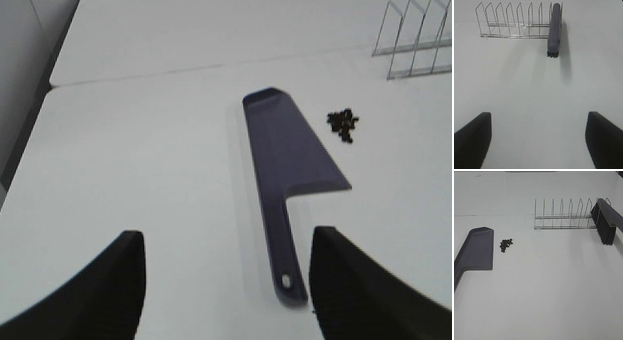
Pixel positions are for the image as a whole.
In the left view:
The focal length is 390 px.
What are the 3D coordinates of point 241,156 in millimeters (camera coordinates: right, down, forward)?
(20, -18, 521)

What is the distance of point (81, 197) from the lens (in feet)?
1.635

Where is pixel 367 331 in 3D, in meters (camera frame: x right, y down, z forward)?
(0.029, 0.033, 0.083)

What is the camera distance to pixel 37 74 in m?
0.801

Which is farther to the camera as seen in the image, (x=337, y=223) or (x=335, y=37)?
(x=335, y=37)

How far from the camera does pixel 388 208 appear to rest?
44.6 cm

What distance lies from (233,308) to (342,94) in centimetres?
35.6

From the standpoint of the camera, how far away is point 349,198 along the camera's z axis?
459mm

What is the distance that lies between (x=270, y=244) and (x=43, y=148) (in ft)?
1.174

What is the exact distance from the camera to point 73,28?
809 mm

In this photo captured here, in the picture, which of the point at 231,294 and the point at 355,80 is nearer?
the point at 231,294

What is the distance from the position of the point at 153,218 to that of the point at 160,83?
0.272 metres

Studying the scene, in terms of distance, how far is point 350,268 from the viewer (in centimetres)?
9.3

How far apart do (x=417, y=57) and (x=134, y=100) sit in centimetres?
45.6

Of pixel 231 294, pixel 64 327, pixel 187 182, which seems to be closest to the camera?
pixel 64 327

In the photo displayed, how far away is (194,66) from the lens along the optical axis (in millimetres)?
674

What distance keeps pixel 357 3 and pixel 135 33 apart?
442mm

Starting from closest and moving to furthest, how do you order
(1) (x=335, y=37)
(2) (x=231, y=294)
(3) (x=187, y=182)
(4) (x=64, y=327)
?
1. (4) (x=64, y=327)
2. (2) (x=231, y=294)
3. (3) (x=187, y=182)
4. (1) (x=335, y=37)

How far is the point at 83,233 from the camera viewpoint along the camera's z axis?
1.510 feet

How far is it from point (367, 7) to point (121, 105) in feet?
1.663

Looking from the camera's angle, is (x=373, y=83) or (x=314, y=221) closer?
(x=314, y=221)

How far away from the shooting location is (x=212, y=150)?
53.2 centimetres

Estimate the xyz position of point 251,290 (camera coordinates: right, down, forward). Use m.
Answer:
(0.025, 0.118, 0.395)
